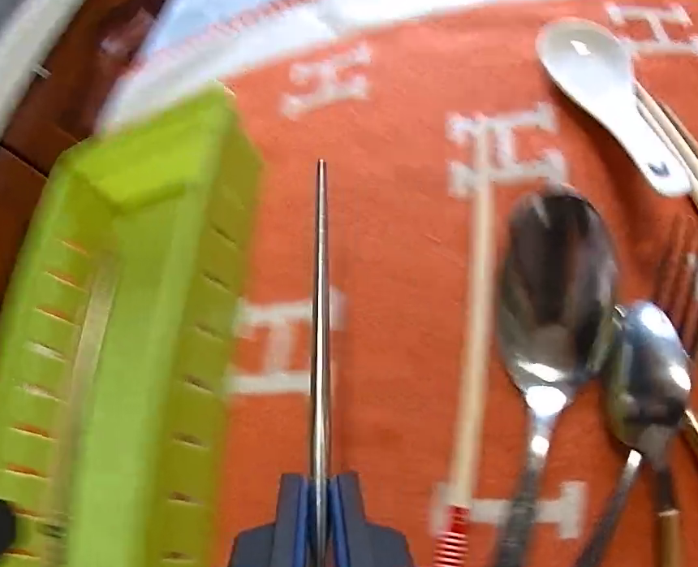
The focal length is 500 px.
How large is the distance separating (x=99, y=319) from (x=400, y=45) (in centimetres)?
21.4

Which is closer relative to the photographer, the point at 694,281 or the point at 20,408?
the point at 694,281

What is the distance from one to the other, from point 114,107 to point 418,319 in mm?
315

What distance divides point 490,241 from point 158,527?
0.486 ft

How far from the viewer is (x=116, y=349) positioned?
0.223 metres

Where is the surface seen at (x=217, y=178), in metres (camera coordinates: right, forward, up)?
(-0.052, 0.193, 0.043)

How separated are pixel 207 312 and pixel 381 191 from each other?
0.279 ft

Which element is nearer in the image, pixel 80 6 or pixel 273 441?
pixel 273 441

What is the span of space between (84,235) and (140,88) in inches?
6.25

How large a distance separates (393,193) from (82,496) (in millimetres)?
196

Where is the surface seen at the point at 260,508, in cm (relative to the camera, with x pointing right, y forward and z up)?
(-3.1, 16.1, -7.9)

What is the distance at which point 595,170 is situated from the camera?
0.556ft

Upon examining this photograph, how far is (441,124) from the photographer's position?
207 mm

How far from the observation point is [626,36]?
0.629 ft

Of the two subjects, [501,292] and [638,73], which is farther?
[638,73]

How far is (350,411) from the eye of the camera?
16.5 centimetres

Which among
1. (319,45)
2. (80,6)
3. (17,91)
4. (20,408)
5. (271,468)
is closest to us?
(271,468)

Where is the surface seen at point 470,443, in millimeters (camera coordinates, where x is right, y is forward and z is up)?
(38, 144, -48)

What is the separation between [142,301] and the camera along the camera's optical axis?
0.229 metres

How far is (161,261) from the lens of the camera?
0.236 meters

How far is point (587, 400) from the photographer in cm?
13.6

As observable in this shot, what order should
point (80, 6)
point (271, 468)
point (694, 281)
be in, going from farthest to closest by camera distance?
point (80, 6) > point (271, 468) > point (694, 281)

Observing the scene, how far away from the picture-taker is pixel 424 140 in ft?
0.676
